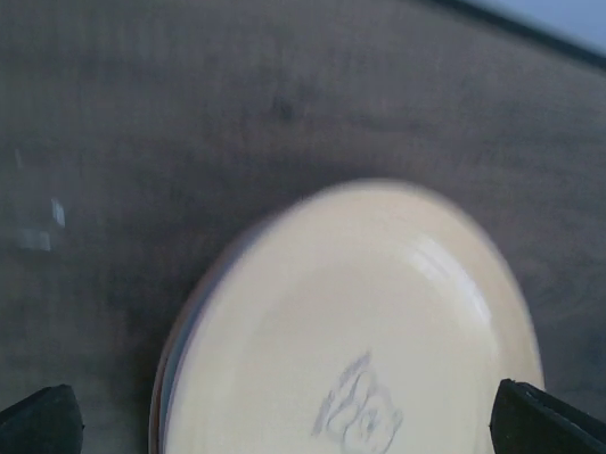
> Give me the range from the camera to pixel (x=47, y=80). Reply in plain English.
I'd say 0.177 meters.
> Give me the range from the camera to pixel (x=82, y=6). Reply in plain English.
I'd say 0.189 meters.
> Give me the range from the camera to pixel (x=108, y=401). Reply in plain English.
I'd say 0.167 meters.
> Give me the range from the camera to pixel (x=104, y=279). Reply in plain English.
I'd say 0.174 meters.
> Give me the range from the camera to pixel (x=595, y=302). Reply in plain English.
I'd say 0.344 meters.
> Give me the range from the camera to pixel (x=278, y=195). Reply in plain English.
I'd say 0.221 meters.
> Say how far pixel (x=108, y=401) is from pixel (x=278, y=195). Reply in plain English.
I get 0.118 meters.
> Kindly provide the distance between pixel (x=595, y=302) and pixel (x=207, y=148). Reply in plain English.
approx 0.314 meters
